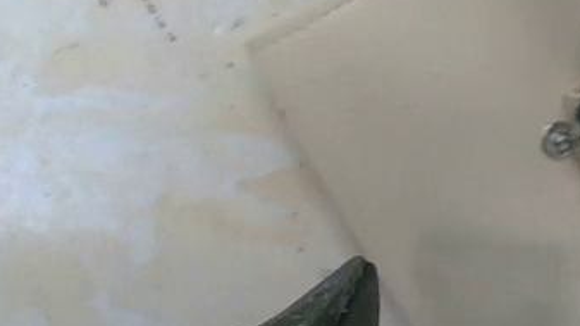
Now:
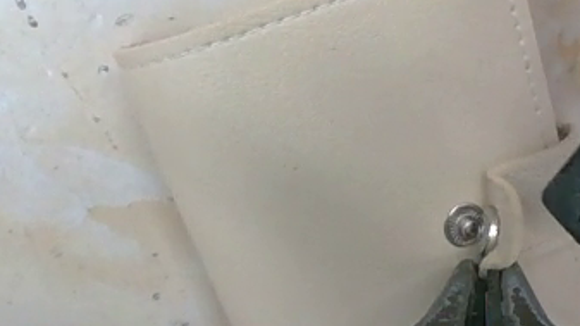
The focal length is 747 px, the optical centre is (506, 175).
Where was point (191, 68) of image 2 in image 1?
[298, 51]
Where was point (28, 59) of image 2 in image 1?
[173, 67]
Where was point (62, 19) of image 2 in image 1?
[193, 31]
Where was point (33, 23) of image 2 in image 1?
[172, 38]
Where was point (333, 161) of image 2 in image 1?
[424, 111]
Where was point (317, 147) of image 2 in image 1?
[410, 101]
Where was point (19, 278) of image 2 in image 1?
[195, 246]
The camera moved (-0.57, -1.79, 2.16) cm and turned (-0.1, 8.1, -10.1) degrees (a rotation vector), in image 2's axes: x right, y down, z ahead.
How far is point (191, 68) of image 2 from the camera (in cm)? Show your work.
In image 1: (298, 51)
Lens distortion: small
Corrected for the turn = (298, 51) rotated by (0.1, -8.1, 10.1) degrees = (206, -2)
Disparity in y = -2 - 68 = -70 px
Pixels from centre = -2 - 175 = -177 px
Depth = (focal length * move down - pixels from centre * move ahead) / disparity = (747 * (-1.79) - (-177) * 2.16) / (-70) = (-1337.13 - (-382.32)) / (-70) = -954.81 / (-70) = 13.6 cm
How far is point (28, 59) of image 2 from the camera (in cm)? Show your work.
In image 1: (173, 67)
Lens distortion: too large to triangulate
Estimated depth ~ 12.9 cm
